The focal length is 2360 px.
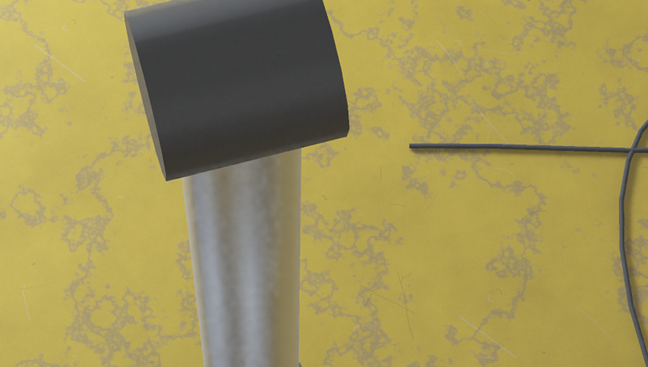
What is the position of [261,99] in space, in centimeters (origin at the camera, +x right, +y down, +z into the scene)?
(-2.3, -3.1, 85.9)

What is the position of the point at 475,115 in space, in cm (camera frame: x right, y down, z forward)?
(10.3, -4.6, 160.2)

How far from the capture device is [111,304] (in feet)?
5.077

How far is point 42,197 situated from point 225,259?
1.914 feet

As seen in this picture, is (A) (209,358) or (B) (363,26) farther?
(B) (363,26)

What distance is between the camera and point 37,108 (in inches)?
63.16

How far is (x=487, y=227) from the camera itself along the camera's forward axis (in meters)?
1.570

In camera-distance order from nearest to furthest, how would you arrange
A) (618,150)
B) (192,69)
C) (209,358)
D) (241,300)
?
(192,69), (241,300), (209,358), (618,150)

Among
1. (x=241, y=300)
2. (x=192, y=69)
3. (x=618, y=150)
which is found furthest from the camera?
(x=618, y=150)

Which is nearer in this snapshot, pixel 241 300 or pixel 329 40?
pixel 329 40

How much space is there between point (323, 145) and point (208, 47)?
0.738 m

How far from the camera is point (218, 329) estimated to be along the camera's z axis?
111.7 centimetres

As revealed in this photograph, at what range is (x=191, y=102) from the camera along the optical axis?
0.854m

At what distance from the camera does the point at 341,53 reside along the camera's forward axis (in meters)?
1.621

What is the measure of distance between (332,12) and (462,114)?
11.8 cm

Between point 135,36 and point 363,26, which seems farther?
point 363,26

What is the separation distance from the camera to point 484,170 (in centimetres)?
158.6

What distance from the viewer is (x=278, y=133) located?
2.854 feet

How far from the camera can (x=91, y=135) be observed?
62.84 inches

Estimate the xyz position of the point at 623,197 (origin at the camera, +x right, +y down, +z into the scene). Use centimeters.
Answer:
(20.0, 0.9, 157.5)

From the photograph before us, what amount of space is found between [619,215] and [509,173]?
3.10 inches

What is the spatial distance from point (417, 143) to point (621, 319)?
7.19 inches

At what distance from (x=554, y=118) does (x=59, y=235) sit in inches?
13.49
